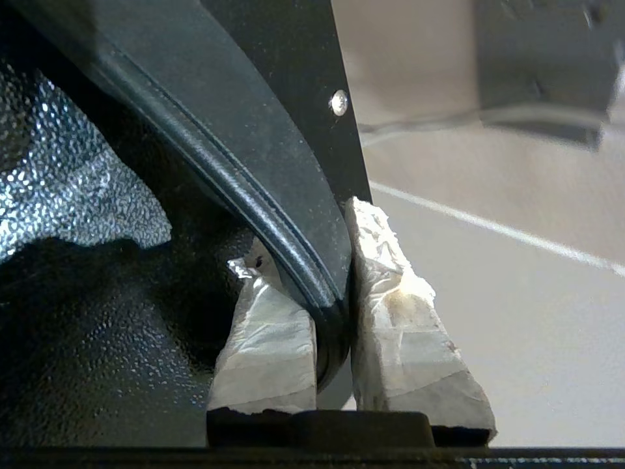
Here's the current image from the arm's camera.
**Question:** What depth does the camera see pixel column 111, row 422 at?
**Answer:** Approx. 4 inches

**Question:** How far is pixel column 71, row 355 from where the picture was taken?
**Answer:** Approx. 4 inches

**Question:** What's the distance to pixel column 142, row 241 from the camera position?
**Answer:** Approx. 4 inches

**Question:** Depth estimate for pixel column 110, row 372, please.
**Answer:** Approx. 4 inches

**Question:** Depth estimate for pixel column 167, row 286, please.
**Answer:** Approx. 4 inches

**Question:** Pixel column 147, row 208 is how far from the camera?
**Answer:** Approx. 4 inches

**Question:** Tell me the distance from the camera to pixel column 150, row 290.
**Answer:** Approx. 4 inches

